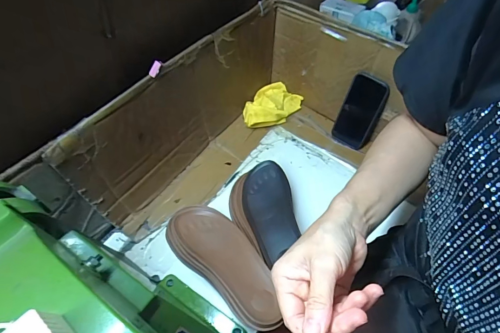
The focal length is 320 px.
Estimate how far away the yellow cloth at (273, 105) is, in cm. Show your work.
Edges: (247, 127), (289, 92)
Actual size parallel to the image plane ≈ 13.5 cm
Apparent size = √((289 - 247)² + (127 - 92)²) = 55 px
Distance = focal length × actual size / apparent size = 320 × 13.5 / 55 = 78.5 cm
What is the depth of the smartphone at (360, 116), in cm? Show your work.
Edges: (374, 77), (345, 146)
Actual size parallel to the image plane ≈ 16.8 cm
Apparent size = √((374 - 345)² + (146 - 77)²) = 75 px
Distance = focal length × actual size / apparent size = 320 × 16.8 / 75 = 71.7 cm
